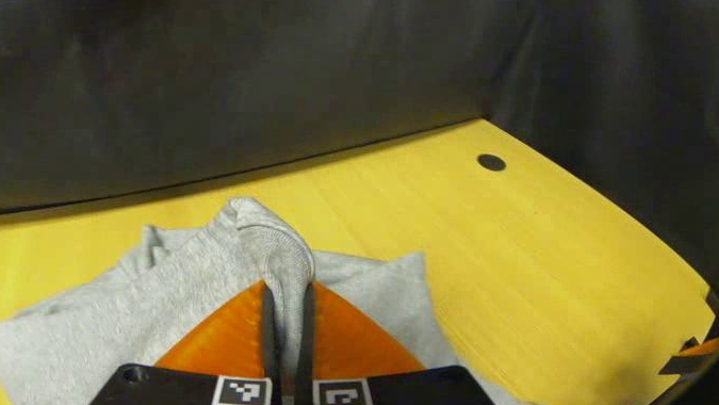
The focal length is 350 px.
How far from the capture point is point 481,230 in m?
0.459

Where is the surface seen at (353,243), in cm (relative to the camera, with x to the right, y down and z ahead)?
(-0.7, 5.7, 41.6)

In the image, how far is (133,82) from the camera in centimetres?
27.8

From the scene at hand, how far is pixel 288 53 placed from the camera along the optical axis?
364 mm

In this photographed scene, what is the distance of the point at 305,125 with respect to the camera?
459 mm

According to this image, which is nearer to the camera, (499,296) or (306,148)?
(499,296)

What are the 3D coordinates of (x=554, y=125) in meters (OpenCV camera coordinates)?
(0.490, -0.184, 0.725)

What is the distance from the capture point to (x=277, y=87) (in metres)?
0.389

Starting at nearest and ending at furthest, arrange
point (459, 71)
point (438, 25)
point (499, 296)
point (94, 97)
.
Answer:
1. point (94, 97)
2. point (499, 296)
3. point (438, 25)
4. point (459, 71)

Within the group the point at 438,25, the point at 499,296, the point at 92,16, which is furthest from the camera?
the point at 438,25

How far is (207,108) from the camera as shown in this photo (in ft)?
1.148

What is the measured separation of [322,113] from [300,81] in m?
0.070

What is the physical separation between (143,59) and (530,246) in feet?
1.804

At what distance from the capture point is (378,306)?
294 millimetres

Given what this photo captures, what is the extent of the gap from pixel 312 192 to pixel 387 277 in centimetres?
20.7

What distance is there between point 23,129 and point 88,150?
0.092m

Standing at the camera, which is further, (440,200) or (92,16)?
(440,200)

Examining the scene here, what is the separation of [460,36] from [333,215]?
40.0 centimetres

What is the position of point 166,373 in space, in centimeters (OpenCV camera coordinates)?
(-4.5, 5.3, 6.7)

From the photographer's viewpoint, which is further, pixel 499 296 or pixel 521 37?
pixel 521 37

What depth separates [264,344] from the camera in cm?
9.6

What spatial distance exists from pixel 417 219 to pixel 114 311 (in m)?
0.379

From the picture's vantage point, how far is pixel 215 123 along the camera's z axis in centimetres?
37.1
